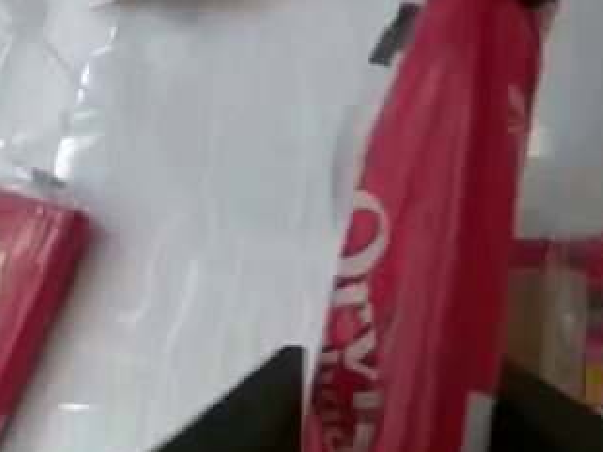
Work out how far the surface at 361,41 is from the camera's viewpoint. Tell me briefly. 9.5in, roughly.
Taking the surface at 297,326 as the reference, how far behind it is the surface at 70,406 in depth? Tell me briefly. 1.4in, approximately.
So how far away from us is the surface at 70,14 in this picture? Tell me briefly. Roughly 14.0in.
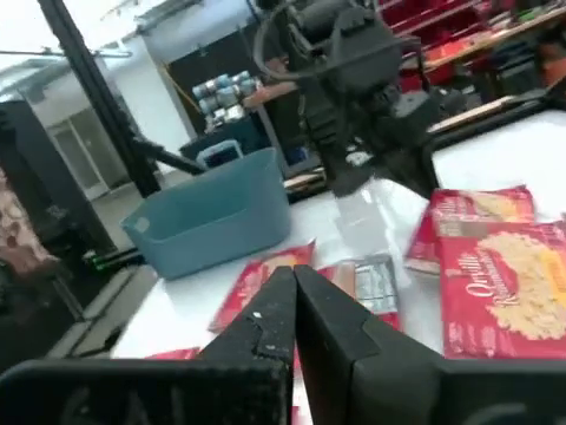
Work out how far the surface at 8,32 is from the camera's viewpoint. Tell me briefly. 134.9in, roughly.
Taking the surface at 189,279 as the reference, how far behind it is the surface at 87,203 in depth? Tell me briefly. 101.1in, approximately.
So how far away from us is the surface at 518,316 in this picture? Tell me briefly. Roughly 10.9in.
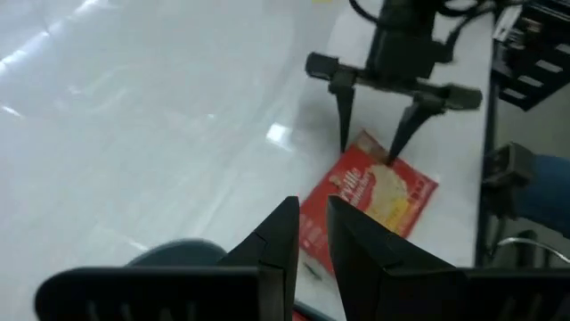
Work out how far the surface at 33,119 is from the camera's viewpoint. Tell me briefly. 12.6in, roughly.
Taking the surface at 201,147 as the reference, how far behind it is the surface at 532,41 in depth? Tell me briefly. 9.9in, approximately.
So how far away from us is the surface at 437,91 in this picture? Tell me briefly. Roughly 11.5in.
